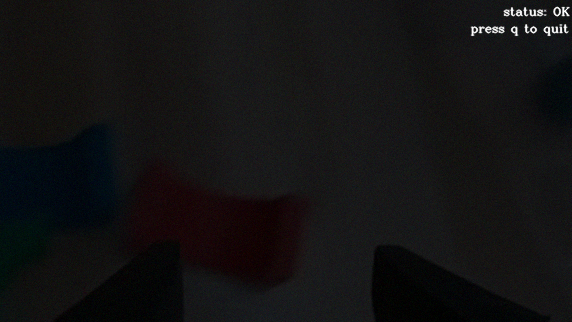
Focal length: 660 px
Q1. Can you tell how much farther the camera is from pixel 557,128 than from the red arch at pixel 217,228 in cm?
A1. 6.4 centimetres

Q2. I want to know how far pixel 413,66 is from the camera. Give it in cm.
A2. 29.8 centimetres

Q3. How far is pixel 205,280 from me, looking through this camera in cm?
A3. 24.7 centimetres

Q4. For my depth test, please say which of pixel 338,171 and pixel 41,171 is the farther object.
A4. Pixel 338,171

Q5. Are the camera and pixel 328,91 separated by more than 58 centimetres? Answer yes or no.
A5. No

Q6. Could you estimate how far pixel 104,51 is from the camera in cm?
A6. 26.3 centimetres

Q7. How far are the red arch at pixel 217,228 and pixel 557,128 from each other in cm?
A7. 16.6 centimetres

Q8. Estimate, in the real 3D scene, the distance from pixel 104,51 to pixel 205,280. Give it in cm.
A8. 10.2 centimetres

